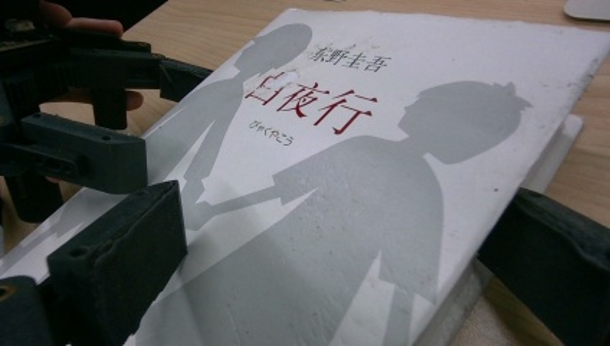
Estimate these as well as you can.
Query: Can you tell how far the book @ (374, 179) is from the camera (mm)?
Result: About 85 millimeters
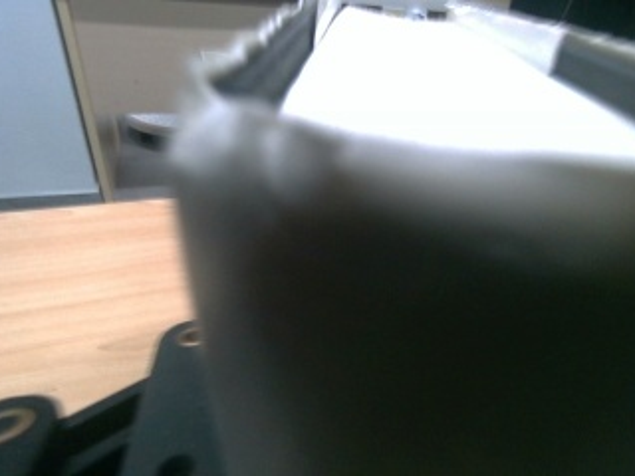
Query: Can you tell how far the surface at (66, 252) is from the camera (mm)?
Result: About 346 millimeters
